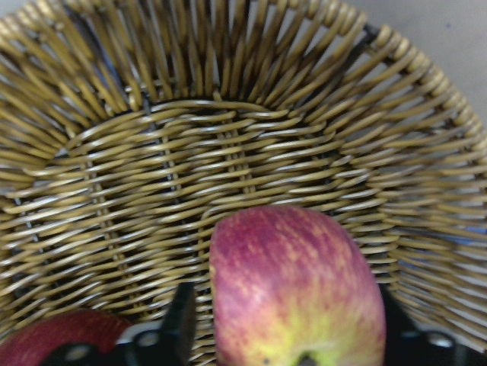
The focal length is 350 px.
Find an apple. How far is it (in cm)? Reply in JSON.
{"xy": [294, 289], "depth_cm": 10.0}
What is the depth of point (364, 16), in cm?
10.5
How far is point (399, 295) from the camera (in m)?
0.171
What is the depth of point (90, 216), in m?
0.151
